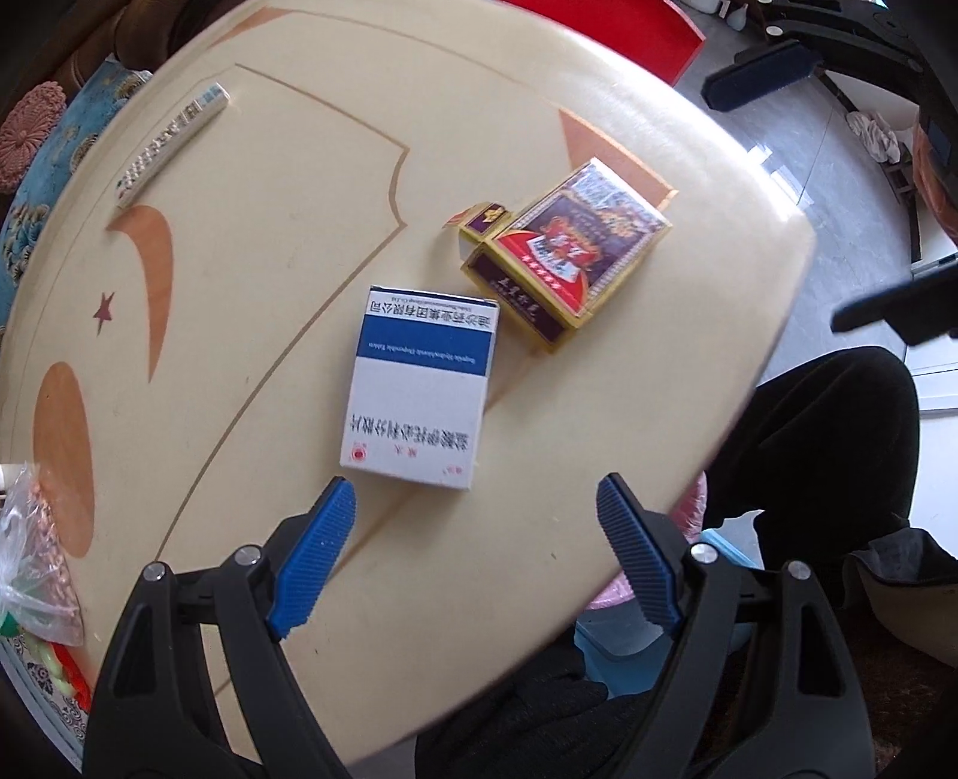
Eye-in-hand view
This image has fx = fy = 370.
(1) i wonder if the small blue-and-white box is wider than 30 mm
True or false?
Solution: true
